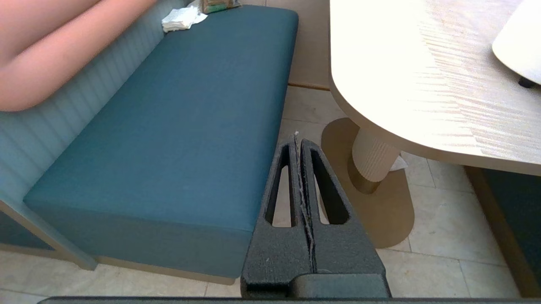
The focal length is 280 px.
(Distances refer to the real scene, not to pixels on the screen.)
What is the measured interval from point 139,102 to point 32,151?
0.293 meters

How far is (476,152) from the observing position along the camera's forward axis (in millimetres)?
339

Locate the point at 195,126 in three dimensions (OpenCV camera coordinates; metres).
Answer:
(-0.209, -0.077, 0.763)

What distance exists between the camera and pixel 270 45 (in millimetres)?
1082

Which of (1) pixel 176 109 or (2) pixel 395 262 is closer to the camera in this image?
(1) pixel 176 109

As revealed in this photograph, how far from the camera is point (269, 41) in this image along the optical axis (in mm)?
1103

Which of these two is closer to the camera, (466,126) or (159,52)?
(466,126)

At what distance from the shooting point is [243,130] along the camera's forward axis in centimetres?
76.1

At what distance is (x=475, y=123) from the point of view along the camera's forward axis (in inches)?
14.88

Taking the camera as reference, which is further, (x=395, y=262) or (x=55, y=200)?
(x=395, y=262)

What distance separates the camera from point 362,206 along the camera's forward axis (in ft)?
3.832

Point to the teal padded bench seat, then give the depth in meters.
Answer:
(177, 118), 0.781 meters

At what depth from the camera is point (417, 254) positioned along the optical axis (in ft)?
3.533

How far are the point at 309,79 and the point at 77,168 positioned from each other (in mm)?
1384

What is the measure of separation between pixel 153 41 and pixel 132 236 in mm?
764

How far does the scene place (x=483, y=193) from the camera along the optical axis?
1.228m

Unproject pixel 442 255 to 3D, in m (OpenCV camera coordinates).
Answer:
(0.674, 0.399, 1.078)

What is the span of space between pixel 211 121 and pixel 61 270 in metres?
0.776
